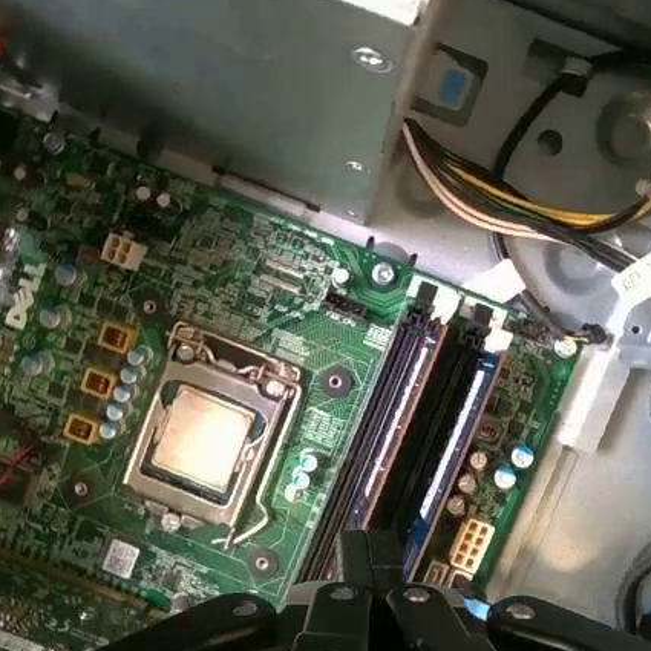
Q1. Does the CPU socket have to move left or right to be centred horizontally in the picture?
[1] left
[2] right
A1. 2

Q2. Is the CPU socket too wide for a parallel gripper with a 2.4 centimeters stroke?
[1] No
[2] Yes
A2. 2

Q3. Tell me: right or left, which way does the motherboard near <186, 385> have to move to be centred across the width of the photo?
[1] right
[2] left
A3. 1

